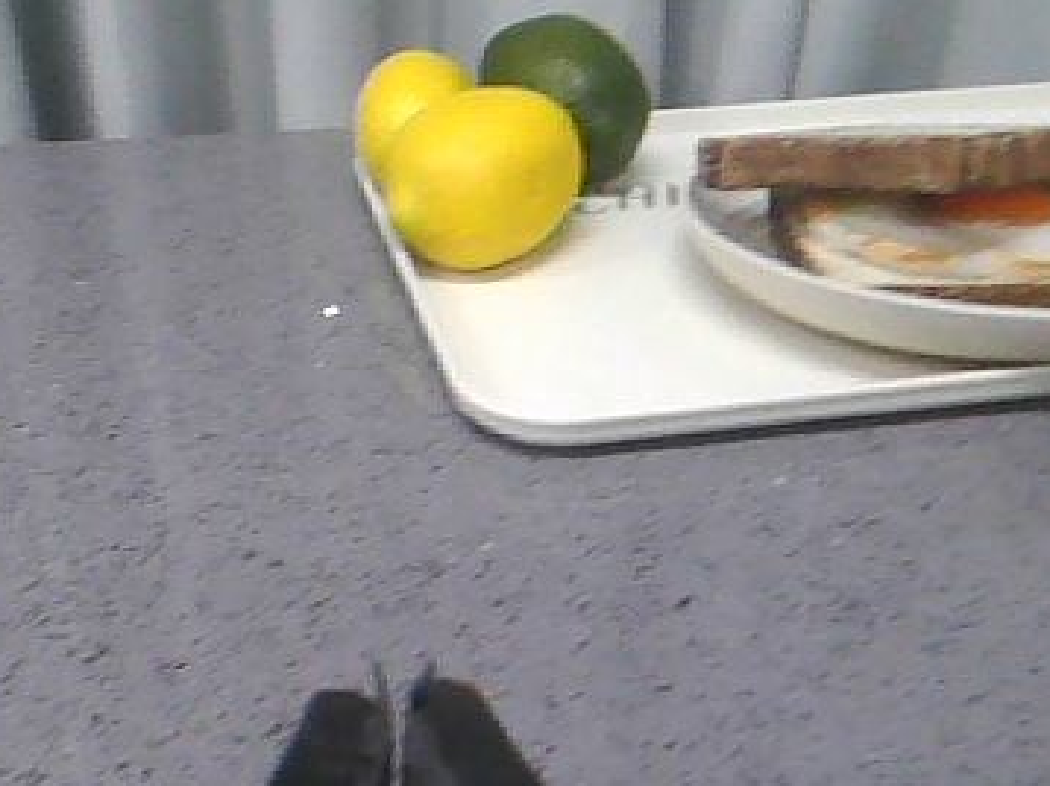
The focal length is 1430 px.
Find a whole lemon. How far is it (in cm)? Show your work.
Location: (488, 159)
Endpoints: (388, 177), (579, 177)
Apparent span = 579 - 388 = 191 px
Real span ~ 7.1 cm
Depth = focal length * real span / apparent span = 1430 * 7.1 / 191 = 53.2 cm
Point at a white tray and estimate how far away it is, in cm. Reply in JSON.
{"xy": [605, 335], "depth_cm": 48.9}
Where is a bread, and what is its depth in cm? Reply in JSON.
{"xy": [887, 159], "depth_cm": 46.4}
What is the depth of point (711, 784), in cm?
30.8
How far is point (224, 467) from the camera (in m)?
0.425
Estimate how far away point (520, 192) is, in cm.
51.3
